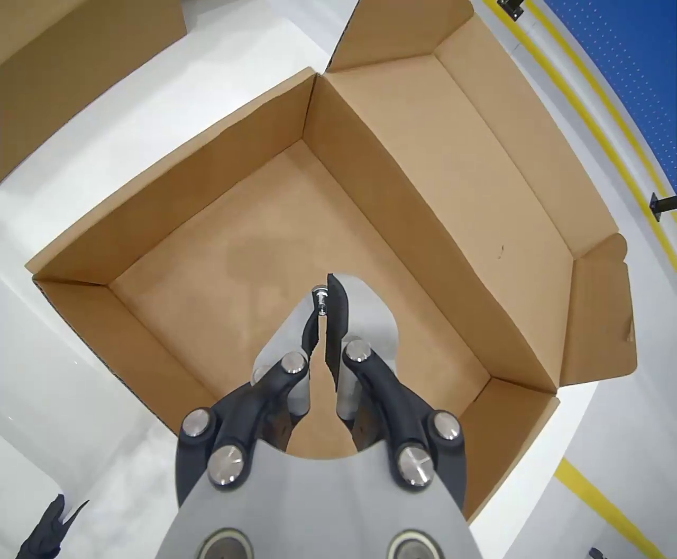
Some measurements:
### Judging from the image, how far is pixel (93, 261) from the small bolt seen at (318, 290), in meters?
0.146 m

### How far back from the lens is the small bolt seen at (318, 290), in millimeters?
121 mm

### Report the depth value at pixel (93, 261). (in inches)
6.0 in

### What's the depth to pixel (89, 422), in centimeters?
18.8 cm

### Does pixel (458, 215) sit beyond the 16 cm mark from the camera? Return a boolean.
true

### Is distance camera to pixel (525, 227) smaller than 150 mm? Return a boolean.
false

